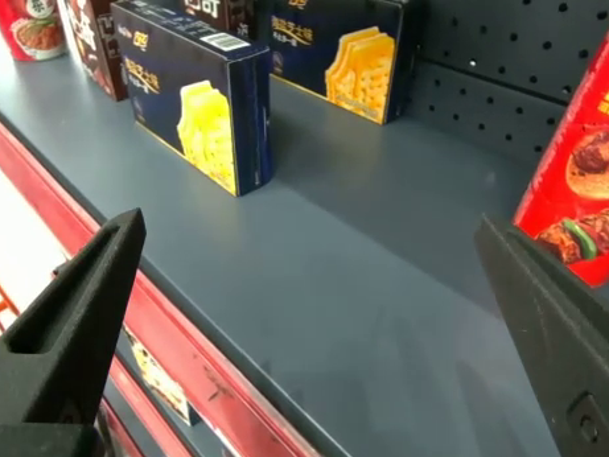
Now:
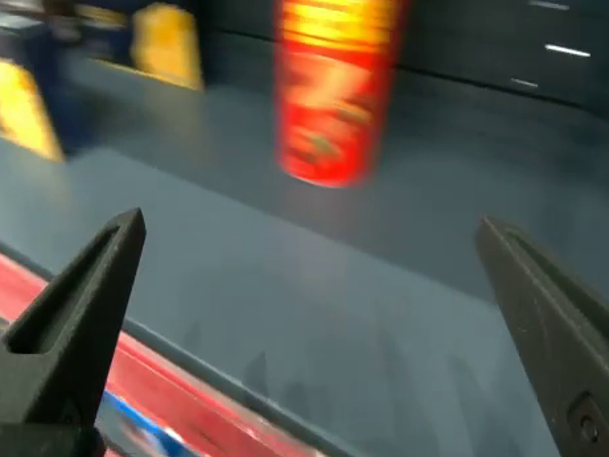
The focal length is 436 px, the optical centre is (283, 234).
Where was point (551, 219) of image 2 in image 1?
out of view
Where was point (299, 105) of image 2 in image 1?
[562, 186]
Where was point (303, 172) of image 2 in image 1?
hidden
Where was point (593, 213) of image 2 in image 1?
out of view
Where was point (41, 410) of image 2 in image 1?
on the gripper
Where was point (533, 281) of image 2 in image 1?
on the gripper
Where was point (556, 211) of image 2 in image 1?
out of view
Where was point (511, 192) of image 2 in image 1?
out of view
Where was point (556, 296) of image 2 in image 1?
on the gripper
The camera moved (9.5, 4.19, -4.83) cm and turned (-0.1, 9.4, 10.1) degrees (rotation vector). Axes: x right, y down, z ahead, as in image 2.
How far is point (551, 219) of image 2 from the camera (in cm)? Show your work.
Match in image 1: out of view, so can't triangulate
Depth ≈ 30.8 cm
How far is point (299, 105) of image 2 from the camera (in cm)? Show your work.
Match in image 1: (562, 186)
Lens distortion: small
Without the rotation = (562, 186) rotated by (0.1, -9.4, -10.1) degrees = (459, 151)
Parallax in x = 459 - 299 = 160 px
Pixels from centre = 459 - 283 = 176 px
Depth = (focal length × move right - pixels from centre × move ahead) / parallax = (436 × 9.5 - 176 × (-4.83)) / 160 = (4142 - (-850.08)) / 160 = 4992.08 / 160 = 31.2 cm
